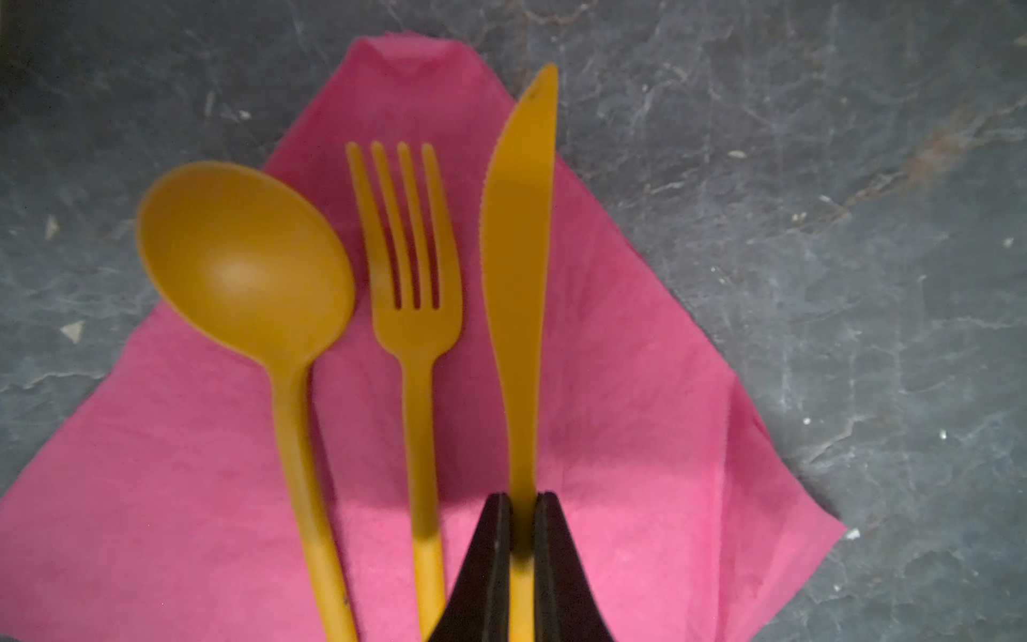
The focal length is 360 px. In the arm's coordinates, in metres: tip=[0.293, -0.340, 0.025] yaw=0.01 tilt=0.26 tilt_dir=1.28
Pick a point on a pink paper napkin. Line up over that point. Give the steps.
Pink paper napkin: at (640, 416)
Going straight down, the gripper lands at: (516, 518)
Error right in the picture ≈ 0.036 m
Error up in the picture ≈ 0.020 m
Picture right, in the arm's axes = (cos(yaw), sin(yaw)) = (cos(0.01), sin(0.01)) = (1.000, 0.010)
Picture up, in the arm's axes = (-sin(yaw), cos(yaw)) = (-0.010, 1.000)
Move = error right · picture right + error up · picture up = 0.036 · (1.000, 0.010) + 0.020 · (-0.010, 1.000) = (0.036, 0.020) m
Goal = tip + move = (0.293, -0.340) + (0.036, 0.020) = (0.329, -0.320) m
Distance to move = √(0.036² + 0.020²) = 0.041 m
Lined up before moving (within 0.02 m)? 0.041 ≥ 0.02, so no
